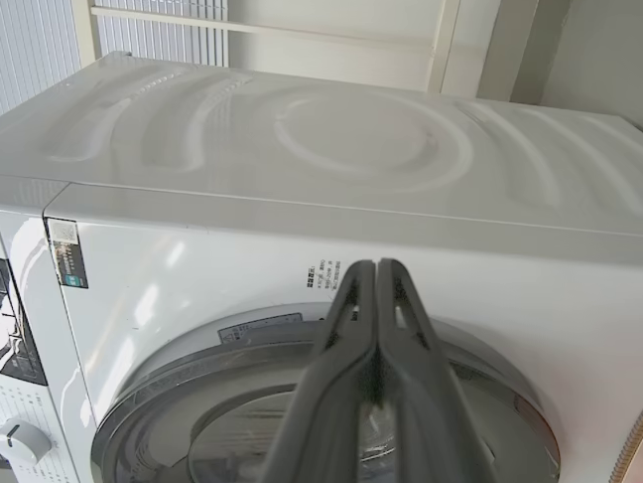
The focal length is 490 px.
Depth reading at the surface at 81,238 (inches)? Answer: 15.7
How much extra depth does the surface at 469,59 have over the surface at 27,253 (inches)? Answer: 29.4
I'd like the distance from the camera to the surface at 555,338. Give it in inches. Answer: 16.9
How far into the scene is the surface at 477,264, counting from the camera (inches)? Answer: 15.3
